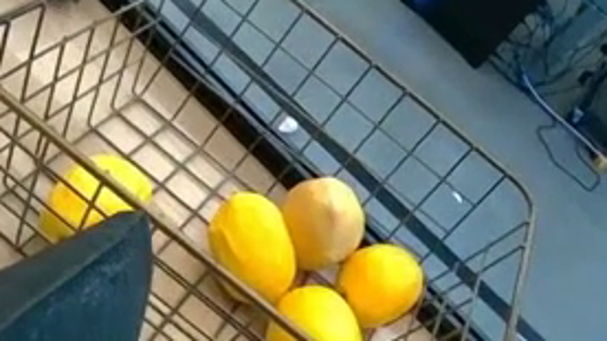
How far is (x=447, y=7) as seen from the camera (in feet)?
9.58

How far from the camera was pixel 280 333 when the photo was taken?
1.336 ft

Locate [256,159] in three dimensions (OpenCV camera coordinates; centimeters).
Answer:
(-3.4, -0.9, 53.8)

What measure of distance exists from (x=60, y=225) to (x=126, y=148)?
0.10m

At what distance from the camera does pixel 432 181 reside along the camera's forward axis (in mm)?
2138

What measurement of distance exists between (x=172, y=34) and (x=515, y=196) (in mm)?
2065

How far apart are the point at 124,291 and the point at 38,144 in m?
0.36

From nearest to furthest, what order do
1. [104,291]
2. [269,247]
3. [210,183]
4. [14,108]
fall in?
[104,291] → [14,108] → [269,247] → [210,183]

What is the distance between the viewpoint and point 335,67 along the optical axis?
7.631 ft

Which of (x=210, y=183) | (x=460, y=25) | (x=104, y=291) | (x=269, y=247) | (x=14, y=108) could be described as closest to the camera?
(x=104, y=291)

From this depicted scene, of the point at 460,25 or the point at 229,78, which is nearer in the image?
the point at 229,78

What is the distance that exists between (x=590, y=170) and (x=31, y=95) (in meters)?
2.81

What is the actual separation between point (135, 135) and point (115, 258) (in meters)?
0.41

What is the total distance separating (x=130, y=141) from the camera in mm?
483

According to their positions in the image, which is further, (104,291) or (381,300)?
(381,300)

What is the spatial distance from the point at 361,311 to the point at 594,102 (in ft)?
9.50

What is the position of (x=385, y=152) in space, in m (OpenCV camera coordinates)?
(0.242, -0.053, 2.077)

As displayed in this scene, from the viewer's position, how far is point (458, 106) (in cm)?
264.8

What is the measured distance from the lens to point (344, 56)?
7.873 ft

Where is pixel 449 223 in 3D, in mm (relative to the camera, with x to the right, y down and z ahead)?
(432, 153, 2098)

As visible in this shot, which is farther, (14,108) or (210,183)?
(210,183)

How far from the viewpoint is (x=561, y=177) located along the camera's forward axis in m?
2.72

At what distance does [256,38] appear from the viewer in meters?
2.18
